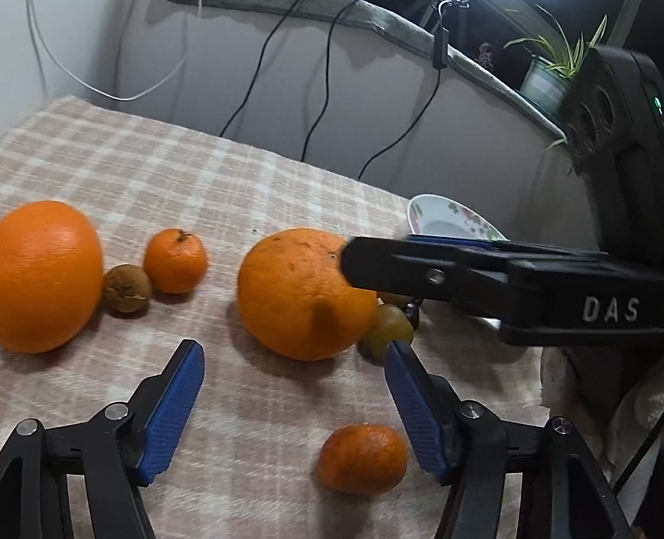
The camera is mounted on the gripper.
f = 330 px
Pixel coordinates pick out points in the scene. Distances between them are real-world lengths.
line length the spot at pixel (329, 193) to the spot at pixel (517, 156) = 453 mm
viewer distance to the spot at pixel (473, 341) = 260 mm
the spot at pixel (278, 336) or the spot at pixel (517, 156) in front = the spot at pixel (278, 336)
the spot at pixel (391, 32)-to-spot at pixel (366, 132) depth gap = 129 mm
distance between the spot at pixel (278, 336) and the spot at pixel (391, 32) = 443 mm
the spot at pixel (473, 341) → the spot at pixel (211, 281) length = 212 mm
